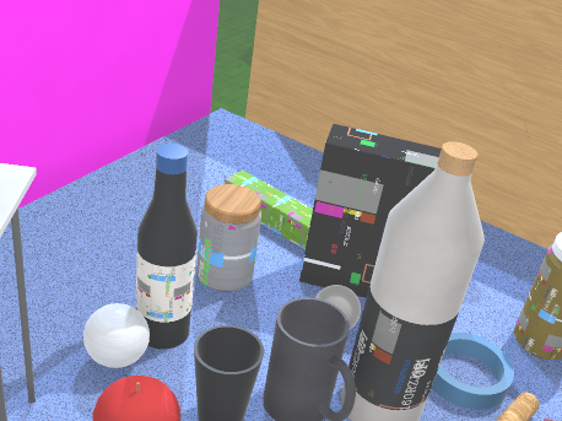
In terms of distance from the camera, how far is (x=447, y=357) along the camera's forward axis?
0.86m

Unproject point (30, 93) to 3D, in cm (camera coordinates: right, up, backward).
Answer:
(-32.2, 14.9, -97.7)

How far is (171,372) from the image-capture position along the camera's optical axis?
2.575 ft

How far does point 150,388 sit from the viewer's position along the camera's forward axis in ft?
2.19

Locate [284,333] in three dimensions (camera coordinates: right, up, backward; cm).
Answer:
(0.3, -11.5, -69.1)

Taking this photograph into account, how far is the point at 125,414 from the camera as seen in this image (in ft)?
2.12

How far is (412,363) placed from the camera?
0.69 meters

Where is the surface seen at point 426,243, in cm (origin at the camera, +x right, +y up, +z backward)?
(12.3, -2.8, -62.3)

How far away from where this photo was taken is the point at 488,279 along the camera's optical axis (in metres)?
1.00

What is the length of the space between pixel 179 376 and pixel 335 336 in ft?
0.57

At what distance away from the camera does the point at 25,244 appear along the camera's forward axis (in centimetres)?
93.3

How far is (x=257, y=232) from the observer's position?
877mm

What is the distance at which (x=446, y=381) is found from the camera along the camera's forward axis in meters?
0.79
